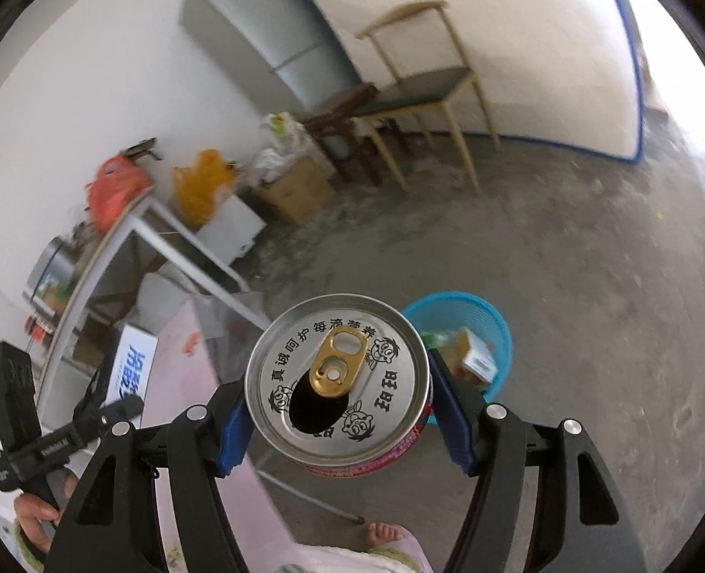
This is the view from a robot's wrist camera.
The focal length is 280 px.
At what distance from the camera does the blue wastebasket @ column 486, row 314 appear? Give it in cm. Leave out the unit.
47.9
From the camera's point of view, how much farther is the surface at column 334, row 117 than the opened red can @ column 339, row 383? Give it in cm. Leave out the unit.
95.5
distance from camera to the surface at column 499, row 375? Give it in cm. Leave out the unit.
39.7
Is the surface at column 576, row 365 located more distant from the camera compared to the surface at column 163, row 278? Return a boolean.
False
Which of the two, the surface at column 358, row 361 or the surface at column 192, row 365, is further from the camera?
surface at column 192, row 365
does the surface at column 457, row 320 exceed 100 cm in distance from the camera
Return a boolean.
False
